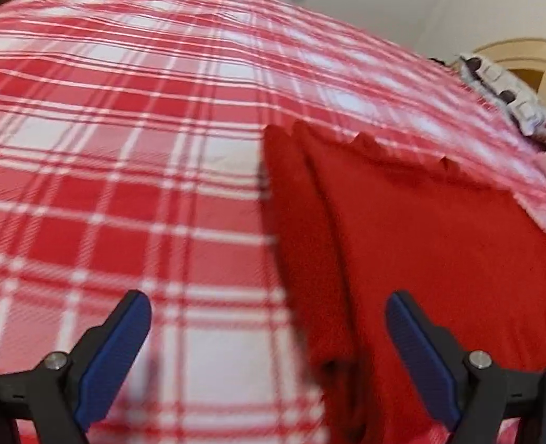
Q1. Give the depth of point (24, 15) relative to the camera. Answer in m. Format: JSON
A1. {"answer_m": 0.315}

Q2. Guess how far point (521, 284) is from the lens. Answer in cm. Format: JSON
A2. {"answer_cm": 23.7}

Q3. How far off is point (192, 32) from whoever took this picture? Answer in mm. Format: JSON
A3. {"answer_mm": 424}

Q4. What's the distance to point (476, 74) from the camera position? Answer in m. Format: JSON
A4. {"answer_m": 1.047}

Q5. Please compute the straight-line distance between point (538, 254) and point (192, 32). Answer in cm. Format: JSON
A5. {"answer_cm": 58.0}

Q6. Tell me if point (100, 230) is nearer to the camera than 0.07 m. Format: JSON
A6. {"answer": false}

